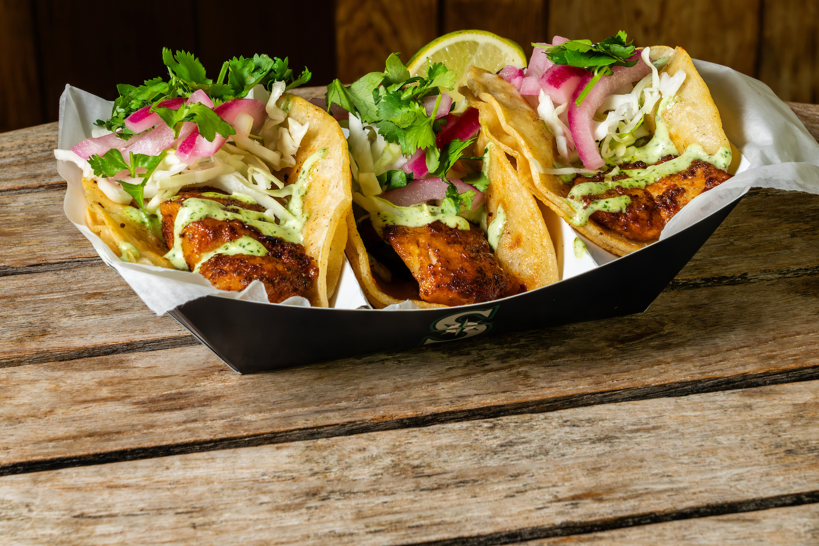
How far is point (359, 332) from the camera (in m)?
0.695
